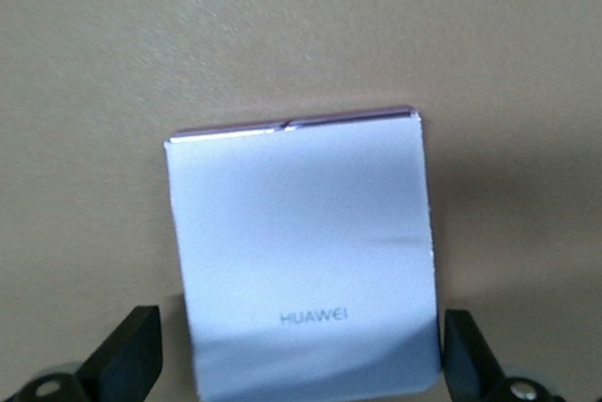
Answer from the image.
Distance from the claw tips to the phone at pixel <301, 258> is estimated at 3.4 cm.
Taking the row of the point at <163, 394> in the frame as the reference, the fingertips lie above it.
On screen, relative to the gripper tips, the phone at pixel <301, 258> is higher.
